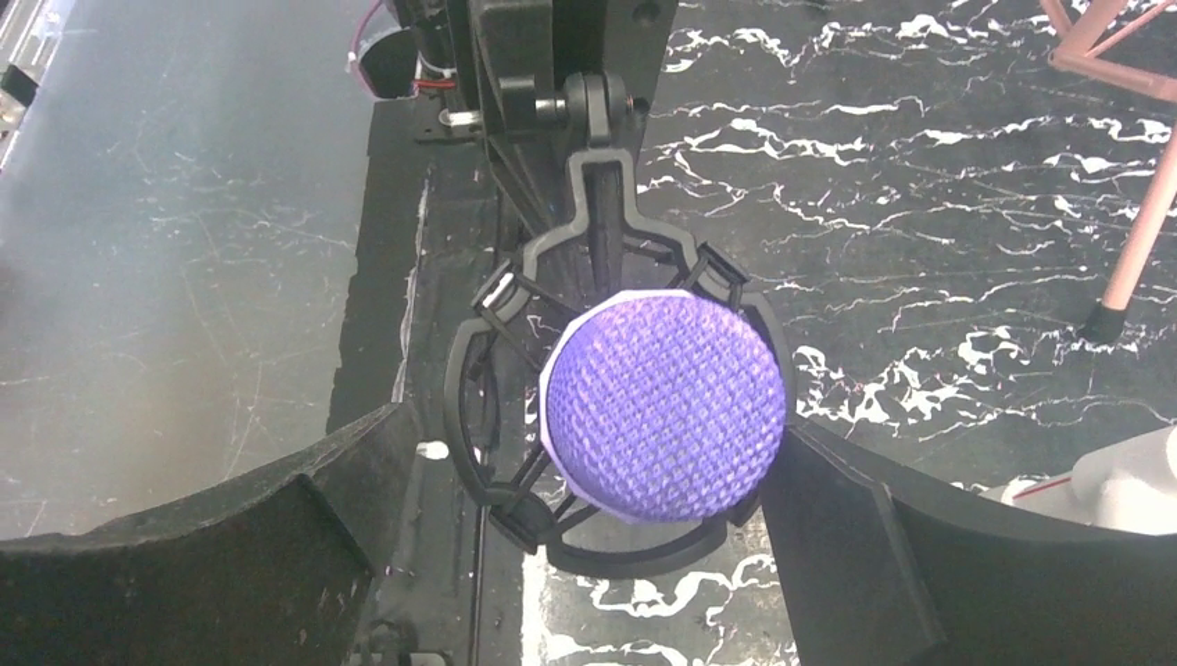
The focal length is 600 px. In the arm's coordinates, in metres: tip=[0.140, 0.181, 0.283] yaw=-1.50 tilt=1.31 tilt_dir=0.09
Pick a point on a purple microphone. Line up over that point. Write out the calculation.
Purple microphone: at (659, 378)
Where the gripper would land: (581, 416)
Gap right in the image ≈ 0.017 m
Gap up in the image ≈ -0.007 m, ignoring height (the point only appears above the landing spot because of the viewpoint)
Image right, in the arm's axes = (cos(yaw), sin(yaw)) = (cos(-1.50), sin(-1.50)) = (0.071, -0.997)
Image up, in the arm's axes = (-sin(yaw), cos(yaw)) = (0.997, 0.071)
Move = gap right * image right + gap up * image up = 0.017 * (0.071, -0.997) + (-0.007) * (0.997, 0.071) = (-0.006, -0.017) m
Target = tip + move = (0.140, 0.181) + (-0.006, -0.017) = (0.134, 0.164) m
Distance to move = sqrt((-0.006)^2 + (-0.017)^2) = 0.018 m
Lined up before the move (within 0.02 m)? 0.018 < 0.02, so yes
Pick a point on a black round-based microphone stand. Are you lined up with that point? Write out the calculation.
Black round-based microphone stand: at (533, 523)
Where the gripper would land: (581, 416)
Gap right in the image ≈ -0.016 m
Gap up in the image ≈ -0.022 m
Image right, in the arm's axes = (cos(yaw), sin(yaw)) = (cos(-1.50), sin(-1.50)) = (0.071, -0.997)
Image up, in the arm's axes = (-sin(yaw), cos(yaw)) = (0.997, 0.071)
Move = gap right * image right + gap up * image up = -0.016 * (0.071, -0.997) + (-0.022) * (0.997, 0.071) = (-0.023, 0.014) m
Target = tip + move = (0.140, 0.181) + (-0.023, 0.014) = (0.117, 0.195) m
Distance to move = sqrt((-0.023)^2 + 0.014^2) = 0.027 m
Lined up (within 0.02 m)? 0.027 >= 0.02, so no
